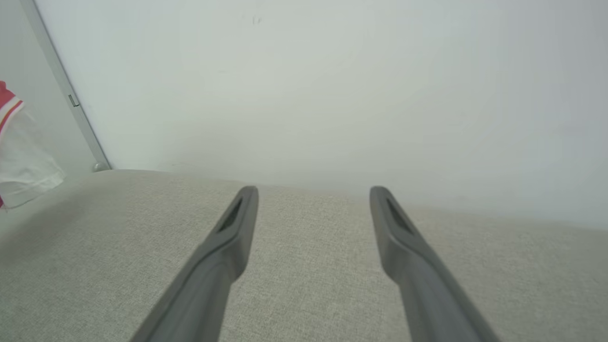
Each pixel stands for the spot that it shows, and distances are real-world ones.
[INFO] distance between point (505, 190) and point (452, 46): 0.28 m
[INFO] range to point (414, 89): 0.49 m
[INFO] point (103, 193) depth: 0.50 m
[INFO] camera-nearest of point (90, 182) and point (307, 254): point (307, 254)
[INFO] camera range to point (603, 149): 0.42 m
